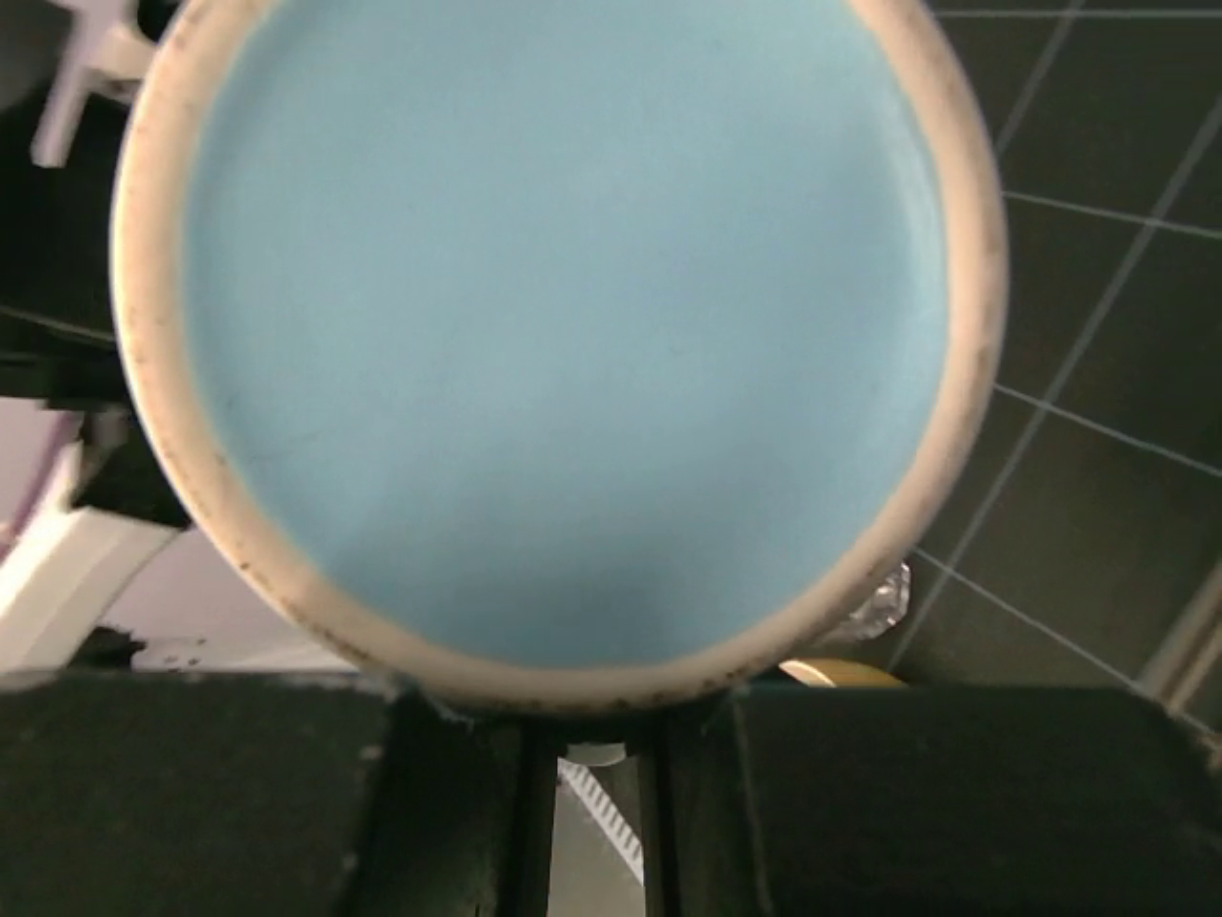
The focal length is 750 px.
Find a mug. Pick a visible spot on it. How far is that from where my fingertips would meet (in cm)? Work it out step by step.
Where the fingertips would meet: at (599, 548), depth ≈ 14.9 cm
Mug: at (562, 333), depth ≈ 7.5 cm
Ahead = object depth - fingertip depth = 7.5 - 14.9 = -7.4 cm
Right of the fingertips ≈ -0.2 cm
Down from the fingertips ≈ -3.0 cm
Distance = √(ahead² + right² + down²) = √((-7.4)² + (-0.2)² + (-3.0)²) = 8.0 cm
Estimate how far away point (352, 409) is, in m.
0.074
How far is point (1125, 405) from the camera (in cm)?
38.6
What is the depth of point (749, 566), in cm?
7.4
